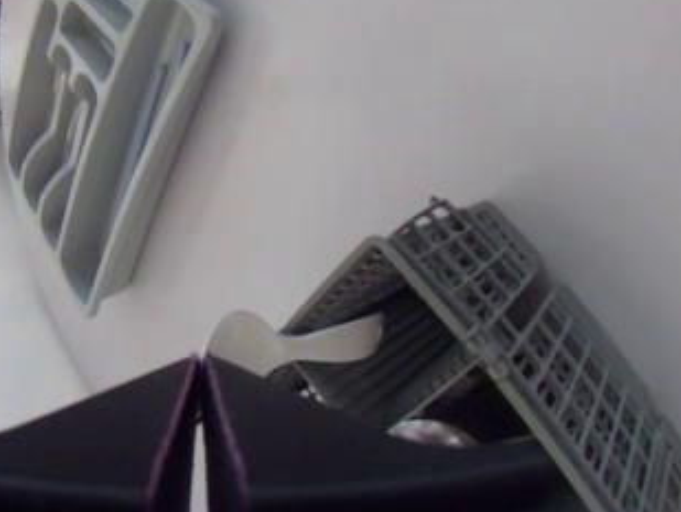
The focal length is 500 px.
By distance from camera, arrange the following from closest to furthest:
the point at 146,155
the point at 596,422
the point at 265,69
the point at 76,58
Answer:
the point at 596,422 → the point at 265,69 → the point at 146,155 → the point at 76,58

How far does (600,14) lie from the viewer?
0.204 m

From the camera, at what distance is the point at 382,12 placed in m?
0.273

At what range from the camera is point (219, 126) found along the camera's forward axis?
0.377 metres

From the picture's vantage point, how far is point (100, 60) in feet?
1.323

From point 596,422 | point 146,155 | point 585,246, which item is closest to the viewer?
point 596,422

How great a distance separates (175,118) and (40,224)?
0.291 meters

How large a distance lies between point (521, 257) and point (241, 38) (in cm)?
24.7

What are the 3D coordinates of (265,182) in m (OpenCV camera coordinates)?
(-0.054, -0.054, 0.363)

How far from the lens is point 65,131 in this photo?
0.518m

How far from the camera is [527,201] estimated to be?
10.02 inches

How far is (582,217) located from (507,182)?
46 mm

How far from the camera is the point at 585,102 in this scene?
0.731ft

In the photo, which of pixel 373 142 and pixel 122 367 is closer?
pixel 373 142

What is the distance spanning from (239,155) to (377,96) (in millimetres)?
132

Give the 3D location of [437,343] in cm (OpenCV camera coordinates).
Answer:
(5.3, 4.6, 26.3)

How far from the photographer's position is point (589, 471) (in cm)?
14.6

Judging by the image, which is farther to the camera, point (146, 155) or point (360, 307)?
point (146, 155)

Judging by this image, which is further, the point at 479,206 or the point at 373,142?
the point at 373,142

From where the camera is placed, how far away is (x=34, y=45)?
0.463 meters

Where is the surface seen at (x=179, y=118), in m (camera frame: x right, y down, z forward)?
(-0.126, -0.112, 0.376)

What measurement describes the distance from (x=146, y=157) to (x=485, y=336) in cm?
30.6

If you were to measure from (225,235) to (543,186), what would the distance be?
256 millimetres
